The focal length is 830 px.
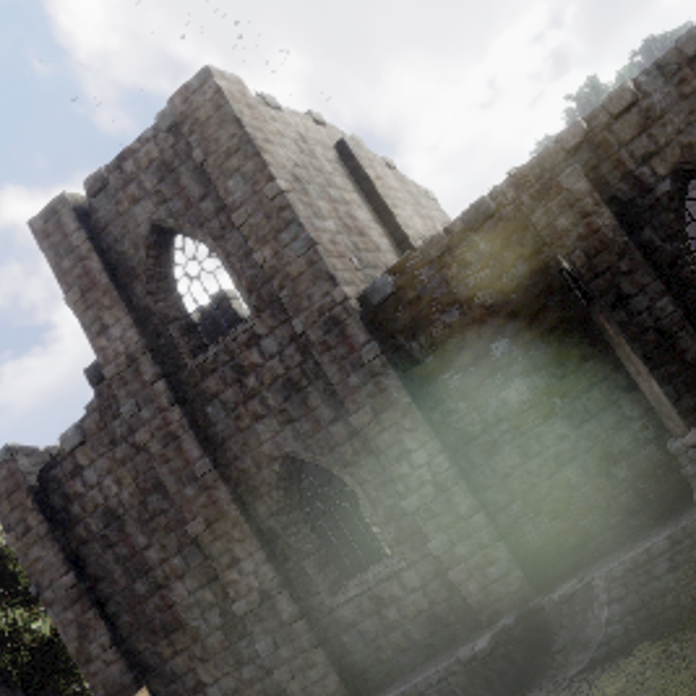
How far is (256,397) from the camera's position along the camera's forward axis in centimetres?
1863

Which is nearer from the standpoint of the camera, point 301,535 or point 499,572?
point 499,572

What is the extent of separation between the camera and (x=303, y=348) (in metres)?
18.1

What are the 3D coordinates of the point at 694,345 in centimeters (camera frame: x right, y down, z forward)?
(618, -5, 1406)

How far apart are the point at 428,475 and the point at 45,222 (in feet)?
35.6

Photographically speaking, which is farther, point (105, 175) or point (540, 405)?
point (105, 175)

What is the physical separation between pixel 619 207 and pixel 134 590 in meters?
13.9

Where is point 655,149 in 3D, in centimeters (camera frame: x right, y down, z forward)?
(563, -364, 1439)

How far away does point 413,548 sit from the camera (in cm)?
1719

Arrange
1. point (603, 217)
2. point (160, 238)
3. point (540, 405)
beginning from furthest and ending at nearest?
point (160, 238)
point (540, 405)
point (603, 217)

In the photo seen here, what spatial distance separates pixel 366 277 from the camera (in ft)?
63.5

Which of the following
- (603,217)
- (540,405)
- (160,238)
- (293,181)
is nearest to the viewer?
(603,217)

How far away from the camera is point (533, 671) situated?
1520 centimetres

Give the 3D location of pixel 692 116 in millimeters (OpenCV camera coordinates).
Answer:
(6196, -4194, 14043)

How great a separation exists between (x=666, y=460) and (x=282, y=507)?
26.9 ft

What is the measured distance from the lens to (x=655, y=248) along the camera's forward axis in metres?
14.5

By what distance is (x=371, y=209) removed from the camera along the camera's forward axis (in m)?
22.1

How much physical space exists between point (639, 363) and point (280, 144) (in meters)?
9.71

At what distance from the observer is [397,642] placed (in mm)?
17547

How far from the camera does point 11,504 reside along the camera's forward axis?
2167 centimetres

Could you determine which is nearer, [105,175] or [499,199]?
[499,199]

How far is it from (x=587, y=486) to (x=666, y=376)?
2656 mm

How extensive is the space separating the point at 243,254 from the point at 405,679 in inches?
369
